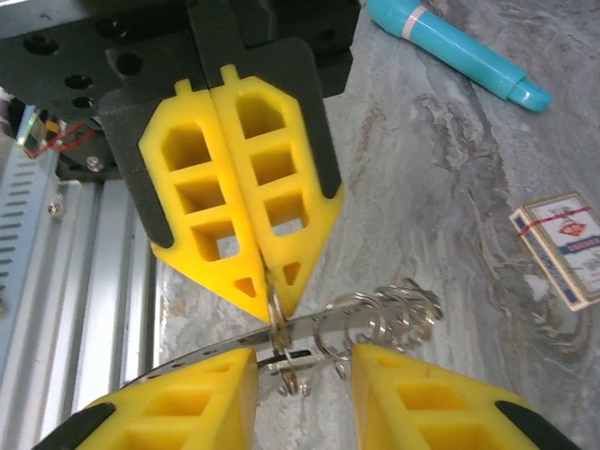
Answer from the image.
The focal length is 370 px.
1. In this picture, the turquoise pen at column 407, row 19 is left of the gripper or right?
Right
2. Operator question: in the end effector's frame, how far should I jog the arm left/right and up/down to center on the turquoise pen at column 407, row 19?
12.1 cm to the right, then 10.8 cm up
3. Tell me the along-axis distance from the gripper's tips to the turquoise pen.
40.4 cm
